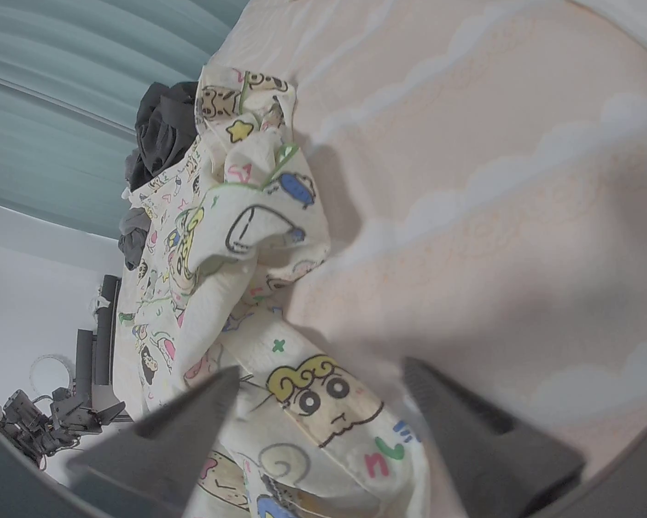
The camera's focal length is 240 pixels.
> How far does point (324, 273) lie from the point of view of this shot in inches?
4.7 inches
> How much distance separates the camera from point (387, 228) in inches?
4.0 inches
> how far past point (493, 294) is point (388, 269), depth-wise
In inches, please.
1.2 inches
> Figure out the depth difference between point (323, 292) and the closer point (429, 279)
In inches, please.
1.3 inches
